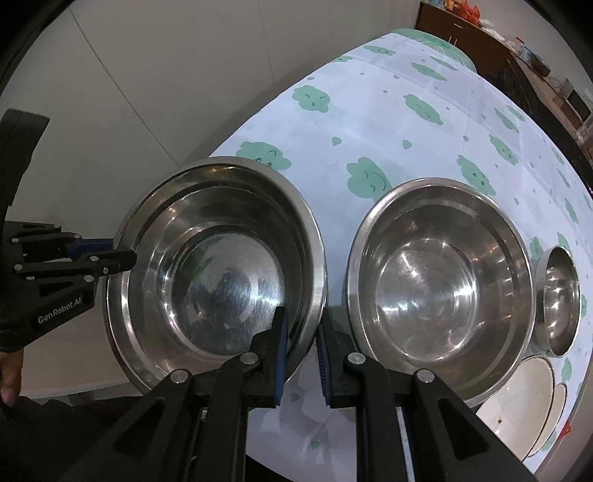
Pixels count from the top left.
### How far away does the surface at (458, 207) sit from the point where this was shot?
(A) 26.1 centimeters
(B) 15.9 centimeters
B

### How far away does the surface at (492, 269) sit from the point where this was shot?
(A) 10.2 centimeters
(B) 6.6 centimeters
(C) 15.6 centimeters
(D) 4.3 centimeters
C

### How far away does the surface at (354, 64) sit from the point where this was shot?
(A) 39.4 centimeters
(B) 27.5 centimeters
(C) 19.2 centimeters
B

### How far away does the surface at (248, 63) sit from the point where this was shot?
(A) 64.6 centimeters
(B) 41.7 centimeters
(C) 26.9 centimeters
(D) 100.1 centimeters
B

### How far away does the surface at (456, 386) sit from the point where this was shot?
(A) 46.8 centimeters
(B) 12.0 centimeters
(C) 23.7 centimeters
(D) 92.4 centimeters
B

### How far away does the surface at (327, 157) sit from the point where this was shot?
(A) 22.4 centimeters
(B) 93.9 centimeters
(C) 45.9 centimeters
A

